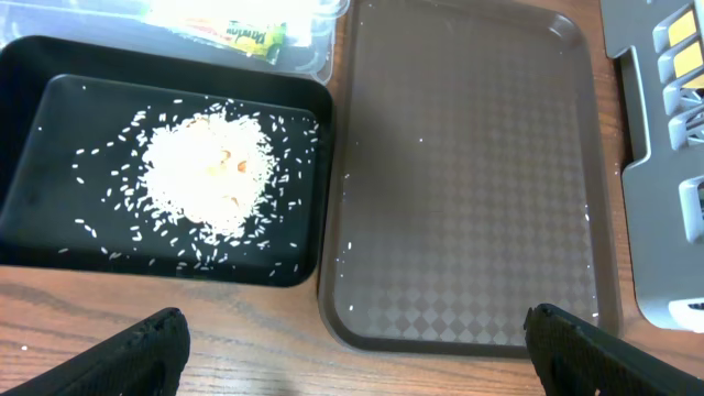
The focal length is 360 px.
Input: Which is the more distant of the surface at (19, 165) and the surface at (501, 41)?
Output: The surface at (501, 41).
Input: Checking: how far is the black tray at (33, 110) from my camera right now?
Output: Approximately 31.2 centimetres.
Input: what is distance of the surface at (396, 194) to the camera
Output: Approximately 35.4 centimetres.
